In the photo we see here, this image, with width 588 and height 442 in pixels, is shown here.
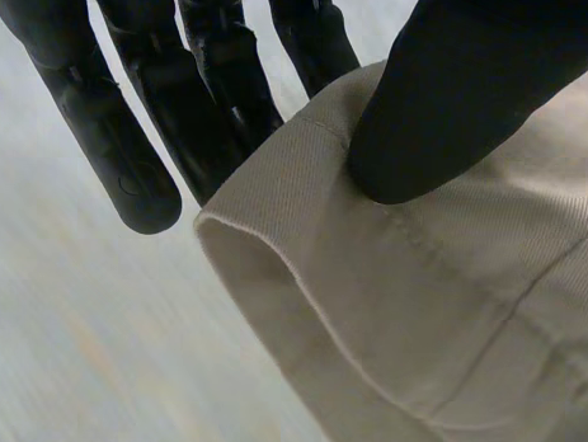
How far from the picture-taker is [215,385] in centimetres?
51.5

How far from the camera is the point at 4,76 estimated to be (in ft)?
2.023

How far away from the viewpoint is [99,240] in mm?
558

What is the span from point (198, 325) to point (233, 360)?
0.052 meters

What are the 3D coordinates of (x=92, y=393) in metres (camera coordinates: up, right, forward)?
(-0.180, -0.211, 0.512)

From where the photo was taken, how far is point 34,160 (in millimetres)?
585

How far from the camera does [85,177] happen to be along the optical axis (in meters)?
0.581

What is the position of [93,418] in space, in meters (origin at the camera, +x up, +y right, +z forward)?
(-0.204, -0.207, 0.505)

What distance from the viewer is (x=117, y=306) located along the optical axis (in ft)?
1.762

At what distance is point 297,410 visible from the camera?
1.667 ft

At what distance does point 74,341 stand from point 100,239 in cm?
11.4

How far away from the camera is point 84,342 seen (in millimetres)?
526

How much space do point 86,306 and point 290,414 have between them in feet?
0.810

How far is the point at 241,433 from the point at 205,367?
7.6 centimetres

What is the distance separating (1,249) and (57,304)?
9.5 cm

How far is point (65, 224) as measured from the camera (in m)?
0.563

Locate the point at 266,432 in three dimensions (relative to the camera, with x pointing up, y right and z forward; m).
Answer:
(-0.215, -0.028, 0.503)

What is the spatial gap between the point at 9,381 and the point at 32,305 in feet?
0.267
